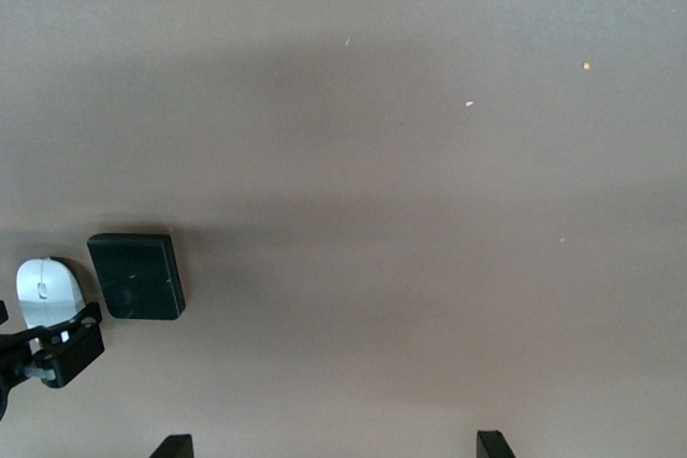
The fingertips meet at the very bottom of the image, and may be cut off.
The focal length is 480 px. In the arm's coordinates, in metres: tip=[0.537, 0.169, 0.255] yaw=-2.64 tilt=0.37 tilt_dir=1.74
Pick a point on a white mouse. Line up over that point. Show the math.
White mouse: pixel (48, 292)
Spot straight below the gripper: (390, 197)
Gap right in the image ≈ -0.318 m
Gap up in the image ≈ -0.094 m
Image right, in the arm's axes = (cos(yaw), sin(yaw)) = (cos(-2.64), sin(-2.64)) = (-0.877, -0.481)
Image up, in the arm's axes = (-sin(yaw), cos(yaw)) = (0.481, -0.877)
Move = gap right · image right + gap up · image up = -0.318 · (-0.877, -0.481) + (-0.094) · (0.481, -0.877) = (0.234, 0.235) m
New position = tip + move = (0.537, 0.169) + (0.234, 0.235) = (0.771, 0.404) m
Distance to move = √(0.234² + 0.235²) = 0.332 m
Lined up before moving (within 0.02 m)? 0.332 ≥ 0.02, so no
